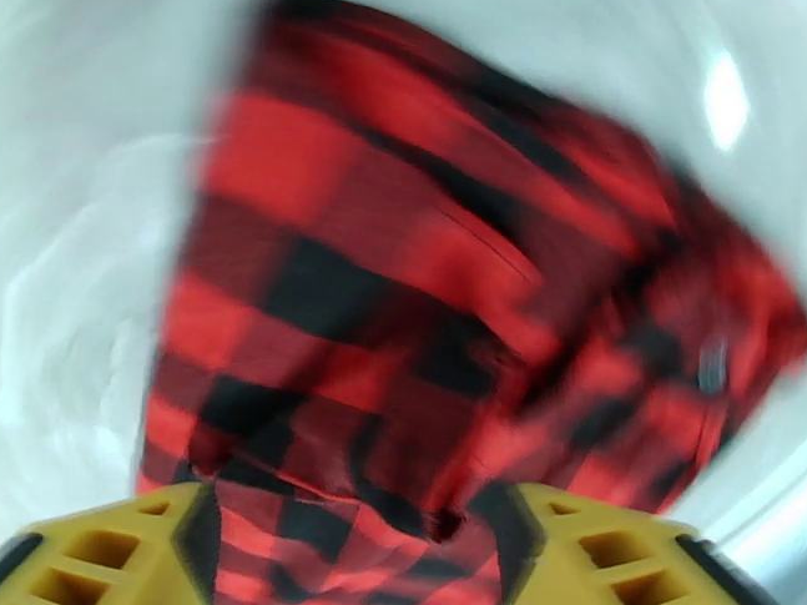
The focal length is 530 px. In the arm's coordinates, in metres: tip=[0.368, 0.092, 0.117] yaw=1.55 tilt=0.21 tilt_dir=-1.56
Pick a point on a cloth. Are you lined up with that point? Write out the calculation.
Cloth: pixel (450, 288)
Where the gripper would land: (424, 266)
Gap right in the image ~ 0.009 m
Gap up in the image ~ -0.008 m
Image right, in the arm's axes = (cos(yaw), sin(yaw)) = (cos(1.55), sin(1.55)) = (0.021, 1.000)
Image up, in the arm's axes = (-sin(yaw), cos(yaw)) = (-1.000, 0.021)
Move = gap right * image right + gap up * image up = 0.009 * (0.021, 1.000) + (-0.008) * (-1.000, 0.021) = (0.008, 0.009) m
Goal = tip + move = (0.368, 0.092) + (0.008, 0.009) = (0.376, 0.101) m
Distance to move = sqrt(0.008**2 + 0.009**2) = 0.012 m
Lined up (within 0.02 m)? 0.012 < 0.02, so yes
